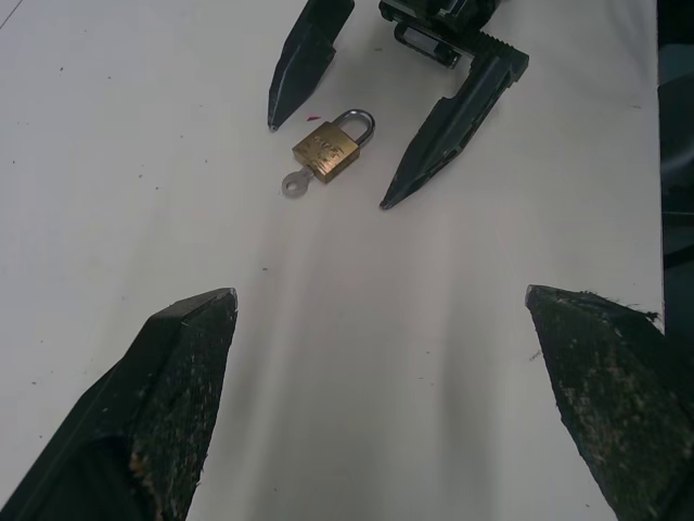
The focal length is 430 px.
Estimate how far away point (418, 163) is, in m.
0.177
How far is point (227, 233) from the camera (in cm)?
19.2
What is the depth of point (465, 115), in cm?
16.9
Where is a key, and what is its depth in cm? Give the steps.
Location: (298, 182)
Edge pixels: (285, 195), (309, 171)
Span in the image = √((309 - 285)² + (195 - 171)²) = 34 px
Physical span ≈ 1.6 cm
Depth = focal length × physical span / span in the image = 430 × 1.6 / 34 = 20.2 cm
